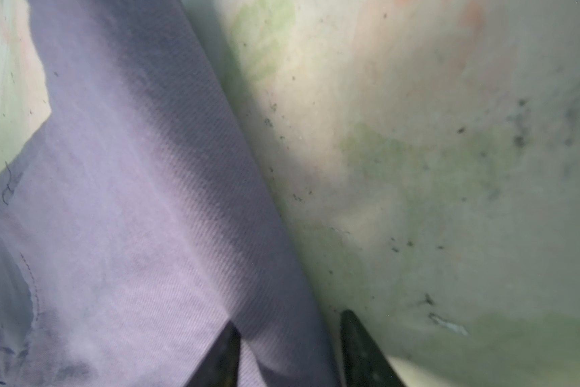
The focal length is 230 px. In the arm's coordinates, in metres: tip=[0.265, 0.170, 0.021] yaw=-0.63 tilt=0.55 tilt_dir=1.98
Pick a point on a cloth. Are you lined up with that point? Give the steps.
Cloth: at (125, 242)
Where the gripper would land: (286, 323)
Gap right in the picture ≈ -0.088 m
Gap up in the picture ≈ 0.021 m
Picture right, in the arm's axes = (cos(yaw), sin(yaw)) = (cos(-0.63), sin(-0.63)) = (0.808, -0.589)
Picture up, in the arm's axes = (-sin(yaw), cos(yaw)) = (0.589, 0.808)
Move = gap right · picture right + gap up · picture up = -0.088 · (0.808, -0.589) + 0.021 · (0.589, 0.808) = (-0.059, 0.069) m
Target = tip + move = (0.265, 0.170) + (-0.059, 0.069) = (0.206, 0.239) m
Distance to move = √((-0.059)² + 0.069²) = 0.091 m
Lined up (within 0.02 m)? 0.091 ≥ 0.02, so no
